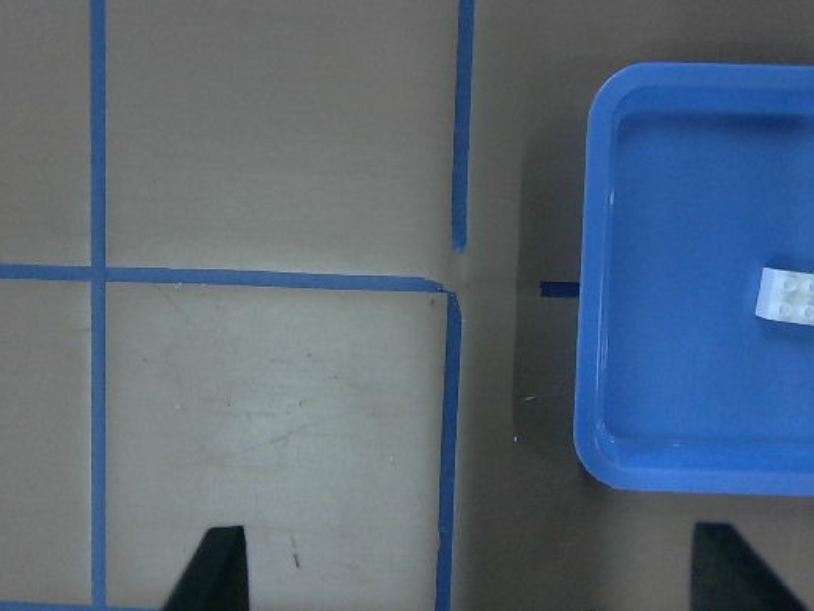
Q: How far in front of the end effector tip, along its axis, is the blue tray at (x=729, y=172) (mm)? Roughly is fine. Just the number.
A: 329
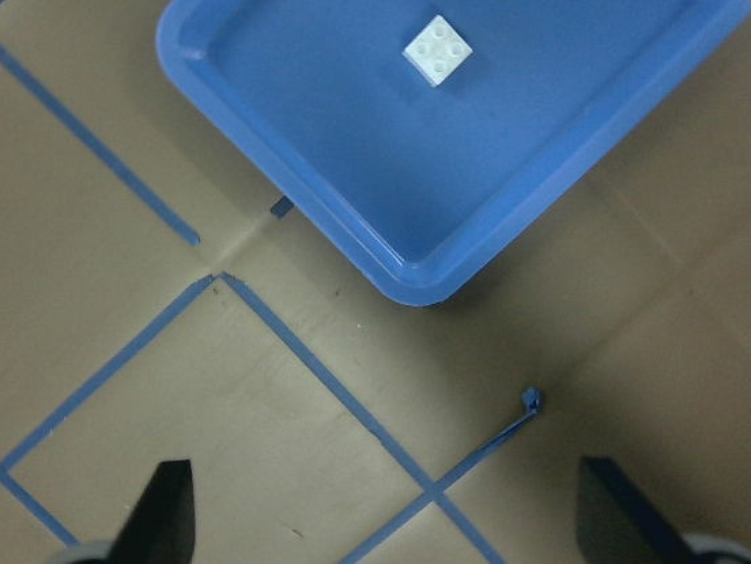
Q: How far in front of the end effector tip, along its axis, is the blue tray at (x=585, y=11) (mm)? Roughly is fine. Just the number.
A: 296
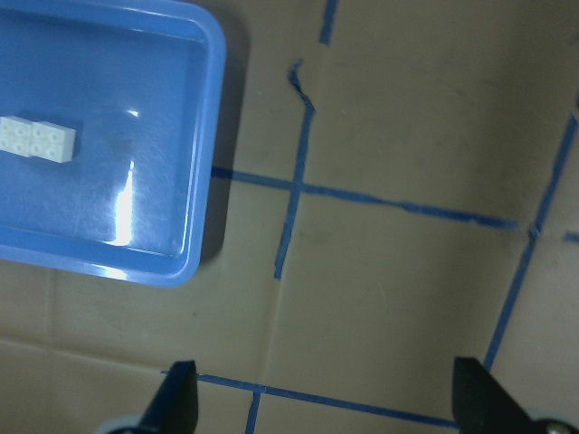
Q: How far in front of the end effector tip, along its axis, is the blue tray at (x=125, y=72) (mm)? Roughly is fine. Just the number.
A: 260
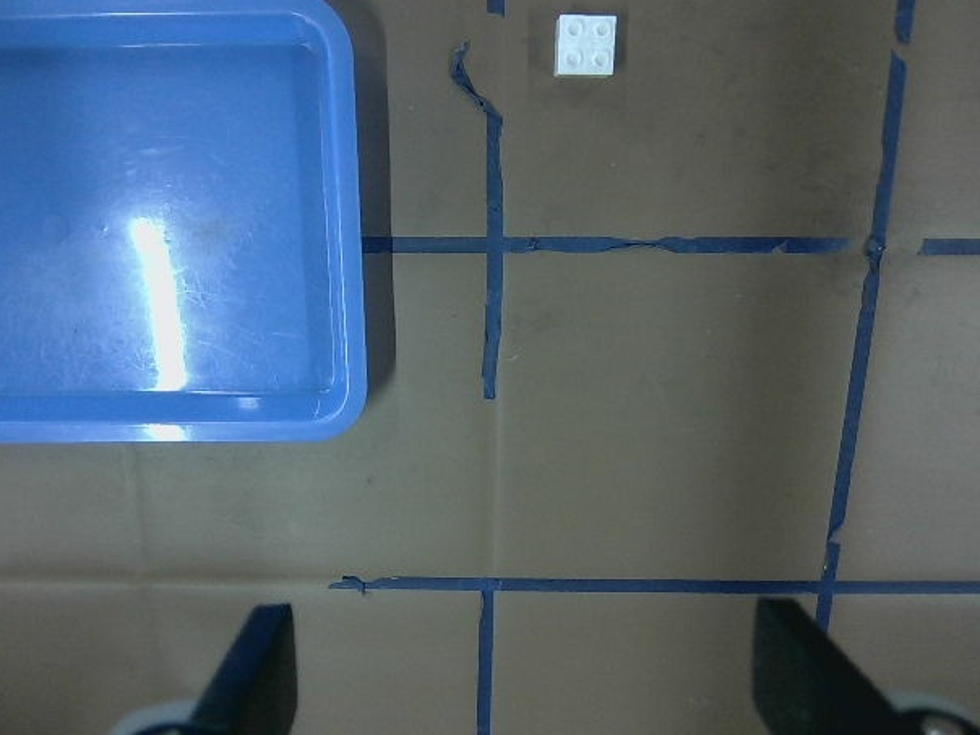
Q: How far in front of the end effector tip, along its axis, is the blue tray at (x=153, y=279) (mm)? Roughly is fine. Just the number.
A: 330
